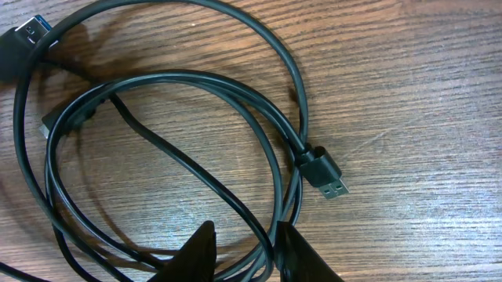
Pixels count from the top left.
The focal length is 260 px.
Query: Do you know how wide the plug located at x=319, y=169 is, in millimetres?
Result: 15 mm
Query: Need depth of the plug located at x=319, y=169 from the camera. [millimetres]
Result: 114 mm
